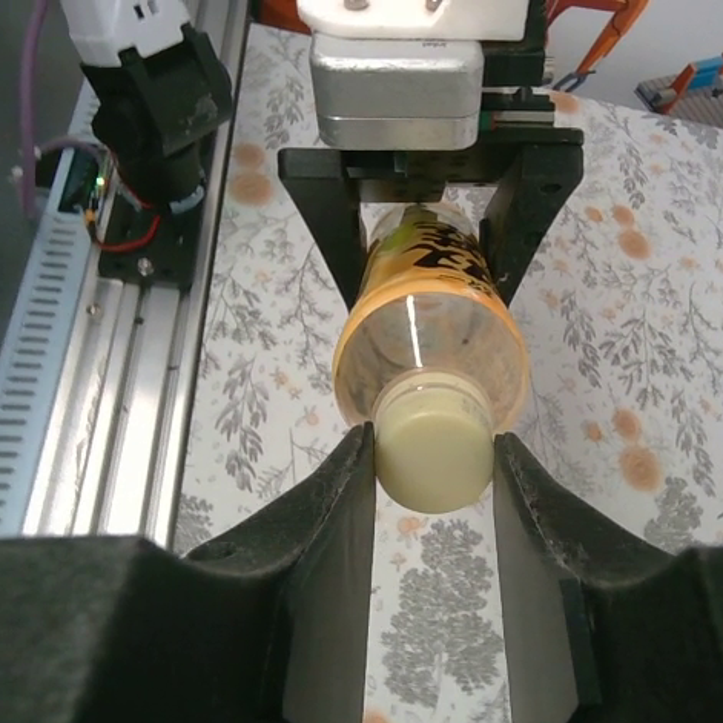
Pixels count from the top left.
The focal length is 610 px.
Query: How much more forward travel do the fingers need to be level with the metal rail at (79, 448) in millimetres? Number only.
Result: 143
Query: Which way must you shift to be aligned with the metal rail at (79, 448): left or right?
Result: left
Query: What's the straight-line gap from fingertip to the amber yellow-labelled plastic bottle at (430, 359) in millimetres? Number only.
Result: 29
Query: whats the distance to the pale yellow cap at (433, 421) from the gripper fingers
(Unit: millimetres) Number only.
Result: 13
